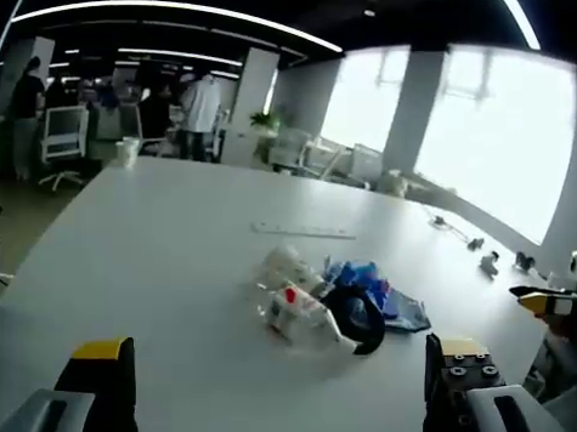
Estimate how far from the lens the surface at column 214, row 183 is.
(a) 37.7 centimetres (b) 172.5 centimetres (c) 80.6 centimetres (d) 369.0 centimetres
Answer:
c
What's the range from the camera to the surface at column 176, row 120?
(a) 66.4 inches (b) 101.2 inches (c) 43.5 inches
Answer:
b
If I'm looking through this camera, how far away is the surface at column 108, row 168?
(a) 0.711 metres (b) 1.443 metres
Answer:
a
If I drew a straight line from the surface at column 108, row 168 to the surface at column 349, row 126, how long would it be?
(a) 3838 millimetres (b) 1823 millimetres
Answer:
a
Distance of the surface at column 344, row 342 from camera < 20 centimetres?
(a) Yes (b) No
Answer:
b
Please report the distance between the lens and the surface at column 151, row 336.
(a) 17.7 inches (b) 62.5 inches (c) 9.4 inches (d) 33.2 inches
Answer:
c
